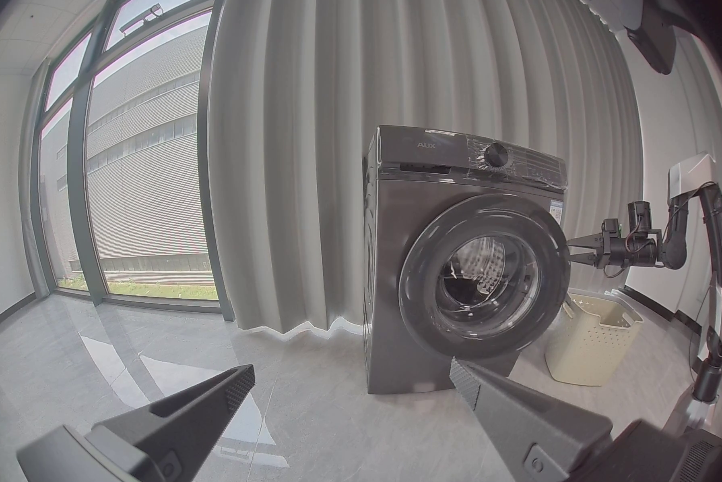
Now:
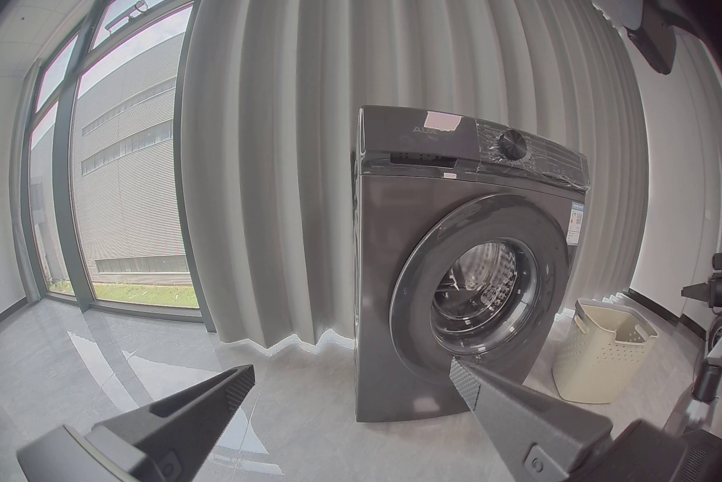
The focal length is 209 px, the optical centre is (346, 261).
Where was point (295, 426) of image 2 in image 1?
[312, 400]
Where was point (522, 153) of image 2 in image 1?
[504, 161]
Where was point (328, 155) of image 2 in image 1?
[342, 159]
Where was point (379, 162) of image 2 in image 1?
[391, 170]
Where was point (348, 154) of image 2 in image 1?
[360, 158]
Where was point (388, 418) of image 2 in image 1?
[396, 390]
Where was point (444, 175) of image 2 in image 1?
[441, 179]
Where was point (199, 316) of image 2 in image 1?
[217, 307]
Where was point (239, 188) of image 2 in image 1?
[263, 187]
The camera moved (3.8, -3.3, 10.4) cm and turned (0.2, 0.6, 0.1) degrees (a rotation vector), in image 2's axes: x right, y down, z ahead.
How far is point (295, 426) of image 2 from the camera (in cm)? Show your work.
In image 1: (312, 400)
Lens distortion: too large to triangulate
Depth ≈ 55.9 cm
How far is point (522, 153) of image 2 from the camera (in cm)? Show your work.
In image 1: (504, 161)
Lens distortion: too large to triangulate
Depth ≈ 30.0 cm
